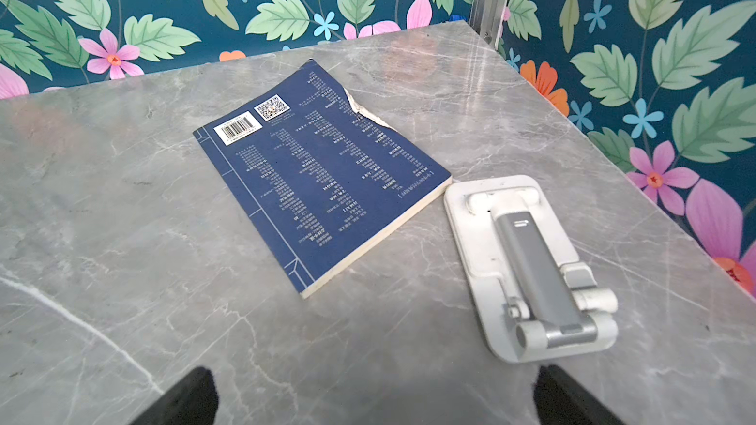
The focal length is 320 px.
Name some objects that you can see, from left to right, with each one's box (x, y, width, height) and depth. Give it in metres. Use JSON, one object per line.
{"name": "blue book", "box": [194, 60, 258, 238], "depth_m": 0.239}
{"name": "white phone stand", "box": [444, 175, 174, 188], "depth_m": 0.169}

